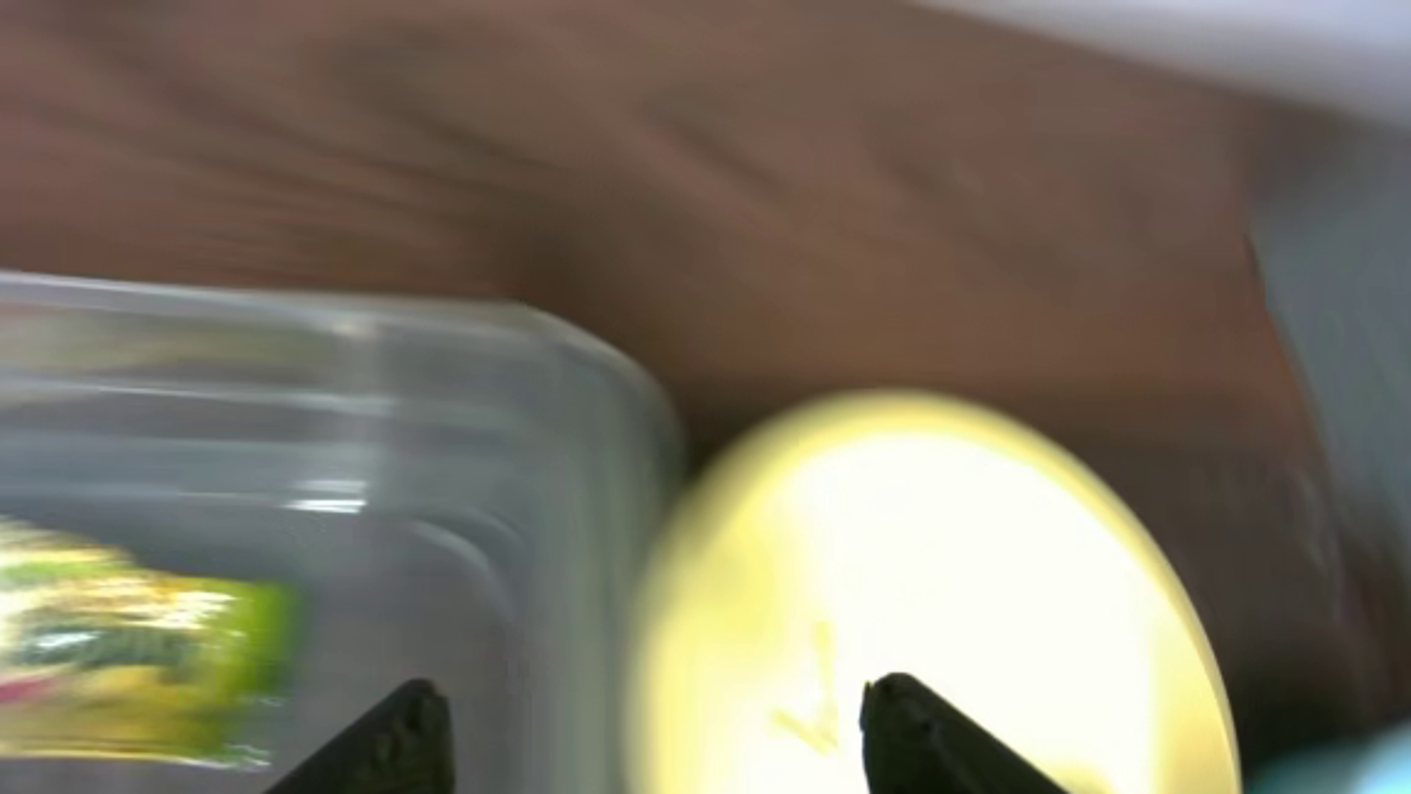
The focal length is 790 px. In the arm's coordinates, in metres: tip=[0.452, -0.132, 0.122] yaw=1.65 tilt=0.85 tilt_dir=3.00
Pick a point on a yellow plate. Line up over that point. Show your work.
Yellow plate: at (899, 537)
Where the gripper would land: (530, 727)
Offset right in the image ≈ 0.111 m
Offset up in the image ≈ 0.057 m
Image right, in the arm's axes = (cos(yaw), sin(yaw)) = (cos(1.65), sin(1.65)) = (-0.079, 0.997)
Image up, in the arm's axes = (-sin(yaw), cos(yaw)) = (-0.997, -0.079)
Move = offset right * image right + offset up * image up = 0.111 * (-0.079, 0.997) + 0.057 * (-0.997, -0.079) = (-0.066, 0.106) m
Target = tip + move = (0.452, -0.132) + (-0.066, 0.106) = (0.386, -0.026) m
Length of the move = sqrt((-0.066)^2 + 0.106^2) = 0.125 m
Lined up before the move (within 0.02 m)? 0.125 >= 0.02, so no
